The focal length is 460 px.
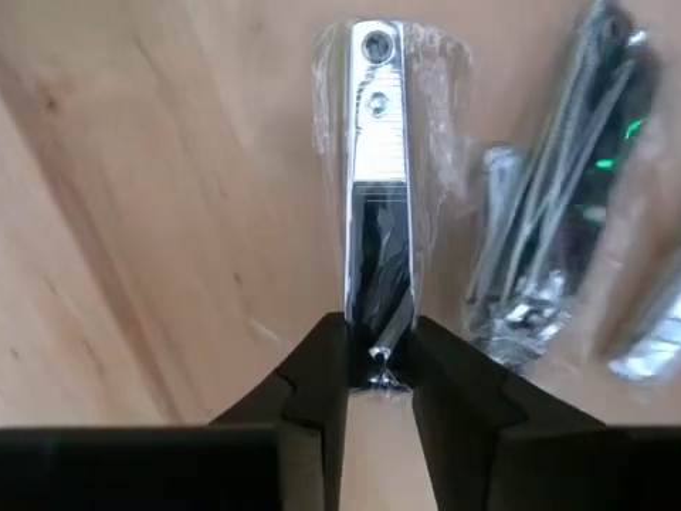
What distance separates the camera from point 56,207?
10.5 centimetres

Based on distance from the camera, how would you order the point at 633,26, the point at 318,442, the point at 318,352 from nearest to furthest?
the point at 318,442 → the point at 318,352 → the point at 633,26

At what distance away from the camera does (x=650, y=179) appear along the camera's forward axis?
0.112m

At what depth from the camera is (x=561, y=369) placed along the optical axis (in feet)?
0.391

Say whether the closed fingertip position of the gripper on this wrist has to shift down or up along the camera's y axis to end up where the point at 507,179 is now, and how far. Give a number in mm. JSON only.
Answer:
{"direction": "up", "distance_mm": 38}

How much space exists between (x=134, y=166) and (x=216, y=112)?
2.3cm

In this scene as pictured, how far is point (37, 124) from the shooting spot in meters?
0.102

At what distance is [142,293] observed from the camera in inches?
4.32

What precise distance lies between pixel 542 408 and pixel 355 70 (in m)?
0.076

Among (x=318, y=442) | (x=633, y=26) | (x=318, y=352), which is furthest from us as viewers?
(x=633, y=26)

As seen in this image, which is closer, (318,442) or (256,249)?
(318,442)

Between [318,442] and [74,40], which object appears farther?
[74,40]

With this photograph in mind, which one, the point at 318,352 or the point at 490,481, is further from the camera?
the point at 318,352

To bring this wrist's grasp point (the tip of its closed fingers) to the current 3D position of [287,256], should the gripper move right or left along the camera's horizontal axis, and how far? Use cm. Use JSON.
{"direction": "left", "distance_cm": 2.2}

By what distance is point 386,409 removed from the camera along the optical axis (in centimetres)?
11.9

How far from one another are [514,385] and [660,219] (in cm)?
7.4

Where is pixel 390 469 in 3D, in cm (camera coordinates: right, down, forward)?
(1.3, 5.7, 12.1)

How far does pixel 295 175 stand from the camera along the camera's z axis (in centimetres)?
10.7

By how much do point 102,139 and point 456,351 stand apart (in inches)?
3.51

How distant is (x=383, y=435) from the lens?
12.0cm

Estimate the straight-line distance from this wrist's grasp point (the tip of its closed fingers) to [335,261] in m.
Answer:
0.022

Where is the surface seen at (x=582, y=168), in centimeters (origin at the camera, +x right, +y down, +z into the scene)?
(5.4, -1.9, 10.2)

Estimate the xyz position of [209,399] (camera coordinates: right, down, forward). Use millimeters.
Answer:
(-33, 36, 115)

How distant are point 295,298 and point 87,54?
0.072 m

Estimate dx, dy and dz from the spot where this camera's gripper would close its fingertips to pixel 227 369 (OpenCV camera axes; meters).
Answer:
(-0.037, 0.008, 0.005)

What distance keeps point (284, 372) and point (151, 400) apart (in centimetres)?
5.8

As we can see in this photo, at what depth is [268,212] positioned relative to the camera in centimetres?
10.8
